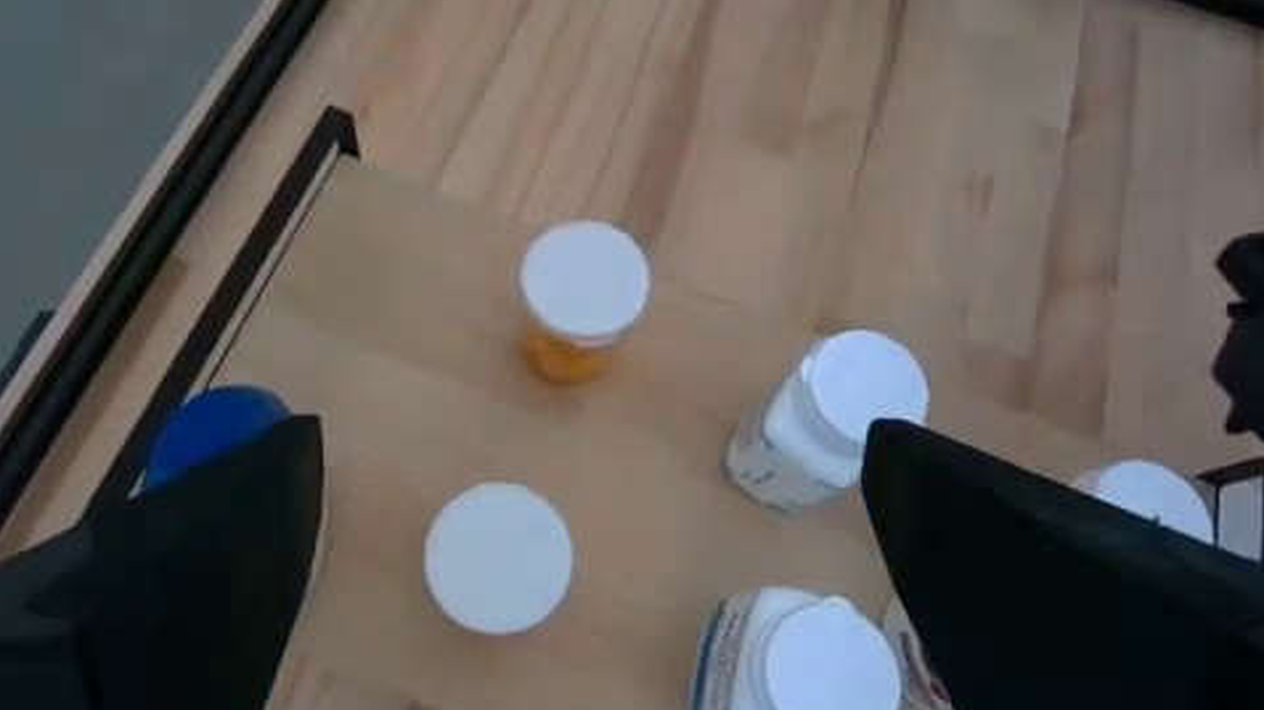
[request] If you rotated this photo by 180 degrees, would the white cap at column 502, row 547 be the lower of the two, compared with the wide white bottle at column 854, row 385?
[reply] no
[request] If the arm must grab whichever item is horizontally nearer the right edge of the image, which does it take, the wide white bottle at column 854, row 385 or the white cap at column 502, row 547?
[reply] the wide white bottle
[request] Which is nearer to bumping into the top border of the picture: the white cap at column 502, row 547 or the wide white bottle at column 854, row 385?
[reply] the wide white bottle
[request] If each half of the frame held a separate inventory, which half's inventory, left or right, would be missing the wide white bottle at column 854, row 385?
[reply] left
